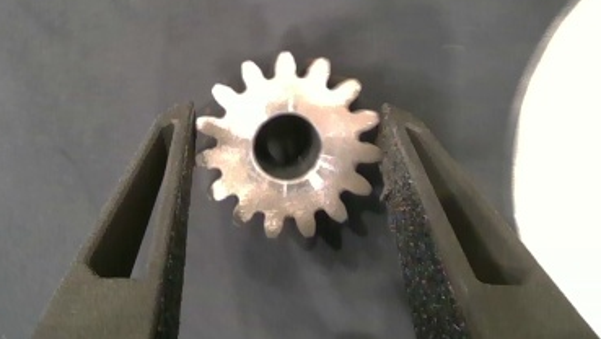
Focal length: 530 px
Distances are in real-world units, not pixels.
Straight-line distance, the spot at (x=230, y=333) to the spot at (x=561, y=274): 0.09 m.
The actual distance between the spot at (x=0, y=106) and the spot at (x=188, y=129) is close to 0.08 m.
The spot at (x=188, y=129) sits 0.11 m from the camera.
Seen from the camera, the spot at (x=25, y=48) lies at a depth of 0.15 m.
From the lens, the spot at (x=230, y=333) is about 0.16 m away.
